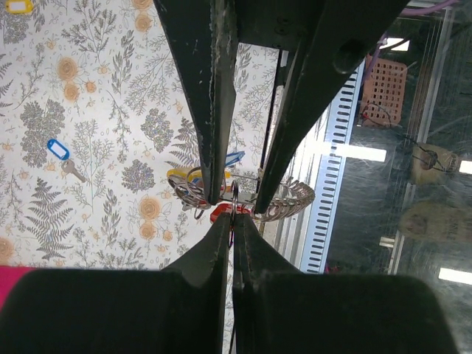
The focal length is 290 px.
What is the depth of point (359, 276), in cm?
3.3
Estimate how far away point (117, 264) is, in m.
0.524
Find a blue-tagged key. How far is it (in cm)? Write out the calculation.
Position in the image: (56, 147)
Opposite edges: (49, 140), (68, 159)
Size in pixels = √((68 − 49)² + (159 − 140)²) = 27 px
Real size ≈ 5.0 cm
Distance from the camera = focal length × real size / size in pixels = 290 × 5.0 / 27 = 53.7 cm
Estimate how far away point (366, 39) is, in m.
0.074
